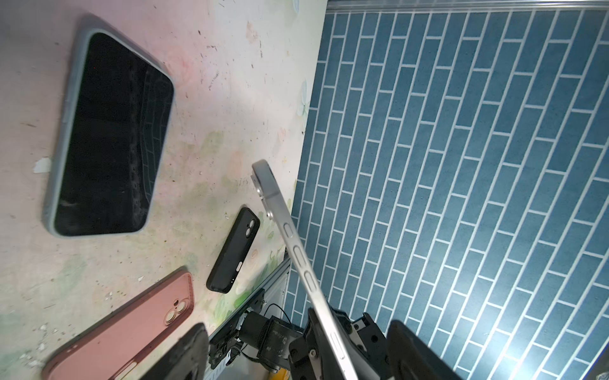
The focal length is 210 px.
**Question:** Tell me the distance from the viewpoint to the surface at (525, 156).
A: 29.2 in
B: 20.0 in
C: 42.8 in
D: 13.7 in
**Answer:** B

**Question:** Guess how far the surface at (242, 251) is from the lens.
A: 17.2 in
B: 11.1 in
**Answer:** A

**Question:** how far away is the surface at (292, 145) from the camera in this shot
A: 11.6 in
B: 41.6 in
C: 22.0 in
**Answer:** C

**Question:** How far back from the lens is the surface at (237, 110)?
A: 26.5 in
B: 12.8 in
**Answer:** B

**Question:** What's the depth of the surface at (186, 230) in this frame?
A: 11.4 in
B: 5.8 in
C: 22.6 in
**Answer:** A

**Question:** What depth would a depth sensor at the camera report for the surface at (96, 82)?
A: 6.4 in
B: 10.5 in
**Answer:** A

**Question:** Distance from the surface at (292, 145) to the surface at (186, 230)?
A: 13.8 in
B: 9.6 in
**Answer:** A

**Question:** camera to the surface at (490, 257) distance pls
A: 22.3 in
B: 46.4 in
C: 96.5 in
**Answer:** A

